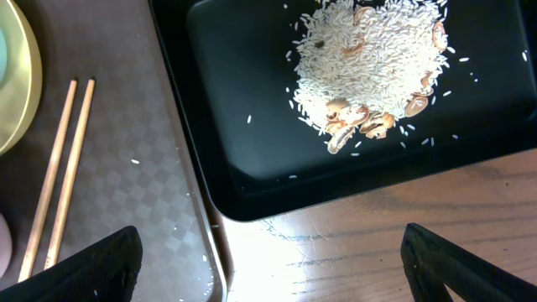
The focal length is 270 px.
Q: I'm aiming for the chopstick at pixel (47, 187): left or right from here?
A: left
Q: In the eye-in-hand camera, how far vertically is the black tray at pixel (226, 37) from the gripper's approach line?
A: up: 6 cm
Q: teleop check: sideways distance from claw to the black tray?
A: left: 3 cm
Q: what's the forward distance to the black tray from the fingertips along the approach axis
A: approximately 17 cm
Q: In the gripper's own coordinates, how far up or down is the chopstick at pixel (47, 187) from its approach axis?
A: down: 6 cm
